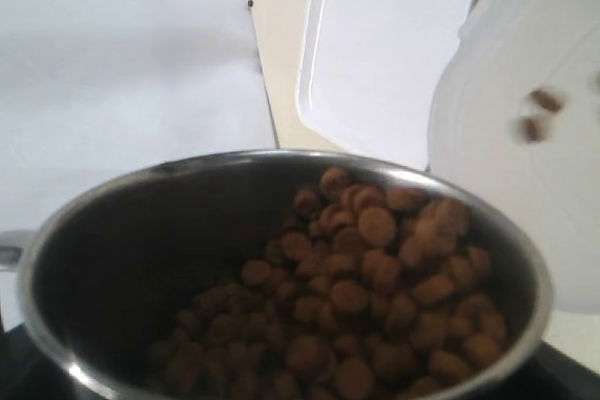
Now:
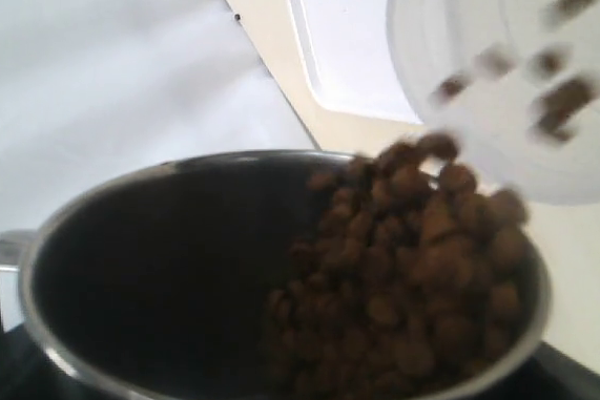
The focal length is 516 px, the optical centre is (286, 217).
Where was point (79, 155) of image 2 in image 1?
[42, 71]
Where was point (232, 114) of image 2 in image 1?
[211, 94]
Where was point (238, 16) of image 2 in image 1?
[251, 2]
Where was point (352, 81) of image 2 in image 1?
[338, 110]
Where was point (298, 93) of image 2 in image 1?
[282, 100]
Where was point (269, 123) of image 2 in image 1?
[243, 116]
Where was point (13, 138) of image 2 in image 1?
out of view
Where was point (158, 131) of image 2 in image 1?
[132, 79]
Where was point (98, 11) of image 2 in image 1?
out of view
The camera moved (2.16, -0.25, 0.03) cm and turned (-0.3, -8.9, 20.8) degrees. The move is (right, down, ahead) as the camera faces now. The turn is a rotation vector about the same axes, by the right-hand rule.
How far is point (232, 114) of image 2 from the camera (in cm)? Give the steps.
Same point in image 1: (211, 94)
Lens distortion: small
Corrected for the turn = (211, 94) rotated by (0.3, 8.9, -20.8) degrees = (251, 113)
Disparity in x = 251 - 232 = 19 px
Pixels from centre = 251 - 286 = -35 px
Depth = (focal length * move right - pixels from centre * move ahead) / disparity = (516 * 2.16 - (-35) * 0.03) / 19 = (1114.56 - (-1.05)) / 19 = 1115.61 / 19 = 58.7 cm
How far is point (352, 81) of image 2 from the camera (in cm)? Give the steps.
Same point in image 1: (338, 110)
Lens distortion: small
Corrected for the turn = (338, 110) rotated by (0.3, 8.9, -20.8) degrees = (376, 78)
Disparity in x = 376 - 352 = 24 px
Pixels from centre = 376 - 286 = 90 px
Depth = (focal length * move right - pixels from centre * move ahead) / disparity = (516 * 2.16 - 90 * 0.03) / 24 = (1114.56 - 2.7) / 24 = 1111.86 / 24 = 46.3 cm
